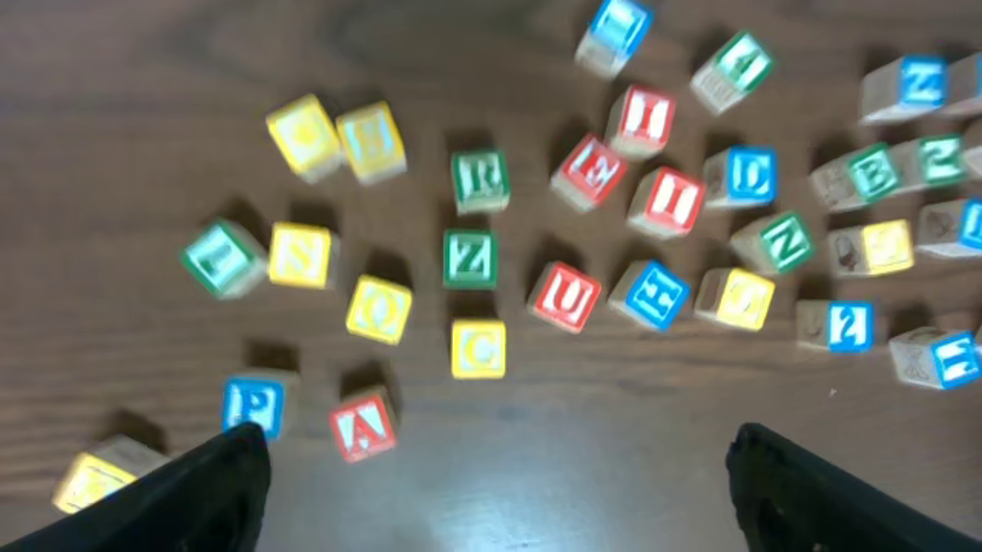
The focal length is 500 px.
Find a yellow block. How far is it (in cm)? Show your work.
Location: (748, 292)
Edge pixels: (738, 325), (754, 274)
Size in pixels = √((754 − 738)² + (325 − 274)²) = 53 px
Real size ≈ 3.2 cm
Distance = focal length × real size ÷ size in pixels = 500 × 3.2 ÷ 53 = 30.2 cm
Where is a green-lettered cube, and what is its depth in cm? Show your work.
Location: (468, 246)
Edge pixels: (471, 232), (471, 287)
Size in pixels = 287 − 232 = 55 px
Real size ≈ 3.0 cm
Distance = focal length × real size ÷ size in pixels = 500 × 3.0 ÷ 55 = 27.3 cm
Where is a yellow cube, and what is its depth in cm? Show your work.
Location: (479, 335)
Edge pixels: (478, 321), (478, 377)
Size in pixels = 377 − 321 = 56 px
Real size ≈ 3.1 cm
Distance = focal length × real size ÷ size in pixels = 500 × 3.1 ÷ 56 = 27.7 cm
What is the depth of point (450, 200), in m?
0.306
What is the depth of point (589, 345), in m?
0.313
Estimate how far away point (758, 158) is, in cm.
29.6
